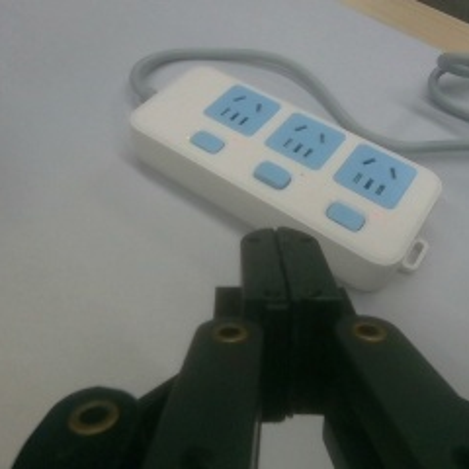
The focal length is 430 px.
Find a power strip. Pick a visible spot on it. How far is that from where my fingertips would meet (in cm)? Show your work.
Where the fingertips would meet: pixel (271, 259), depth: about 11.2 cm
Power strip: pixel (282, 169), depth: about 21.8 cm
Ahead = object depth - fingertip depth = 21.8 - 11.2 = 10.6 cm
Right of the fingertips: about 1.4 cm
Down from the fingertips: about -4.0 cm
Total distance = sqrt(ahead^2 + right^2 + down^2) = sqrt(10.6^2 + 1.4^2 + (-4.0)^2) = 11.4 cm
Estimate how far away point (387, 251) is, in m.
0.20
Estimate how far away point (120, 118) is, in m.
0.28
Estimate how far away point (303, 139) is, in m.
0.23
